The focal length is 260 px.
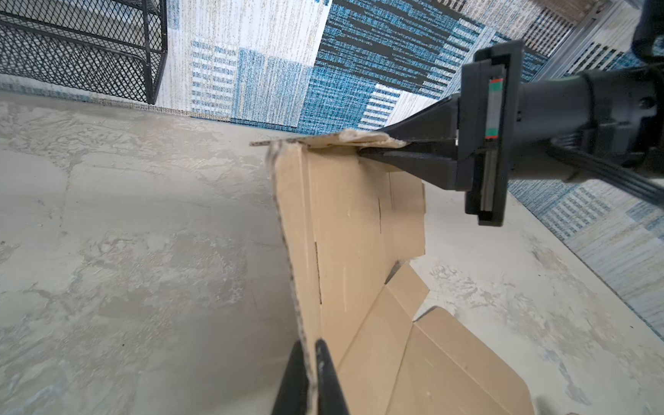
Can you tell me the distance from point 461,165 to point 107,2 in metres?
0.414

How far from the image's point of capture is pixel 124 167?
281 mm

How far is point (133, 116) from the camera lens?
0.343m

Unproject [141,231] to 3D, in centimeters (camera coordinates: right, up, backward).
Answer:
(-19.1, -2.2, -24.0)

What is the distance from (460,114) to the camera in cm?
15.8

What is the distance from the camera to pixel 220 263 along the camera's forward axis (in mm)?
252

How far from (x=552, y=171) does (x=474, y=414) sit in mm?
208

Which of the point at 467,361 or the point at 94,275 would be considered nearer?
the point at 94,275

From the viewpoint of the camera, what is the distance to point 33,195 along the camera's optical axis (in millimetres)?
220

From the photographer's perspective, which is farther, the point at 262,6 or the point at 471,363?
the point at 262,6

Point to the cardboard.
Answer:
(354, 225)

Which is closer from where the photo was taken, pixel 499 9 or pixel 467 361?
pixel 467 361

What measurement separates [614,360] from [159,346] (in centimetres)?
57.7

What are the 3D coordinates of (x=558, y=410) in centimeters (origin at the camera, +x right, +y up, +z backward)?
(24.4, -20.6, -30.2)

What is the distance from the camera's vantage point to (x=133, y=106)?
1.223 ft

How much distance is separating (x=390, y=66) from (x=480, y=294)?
404 mm

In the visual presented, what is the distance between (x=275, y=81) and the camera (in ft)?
1.456

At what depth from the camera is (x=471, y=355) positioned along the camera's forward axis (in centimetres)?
28.9
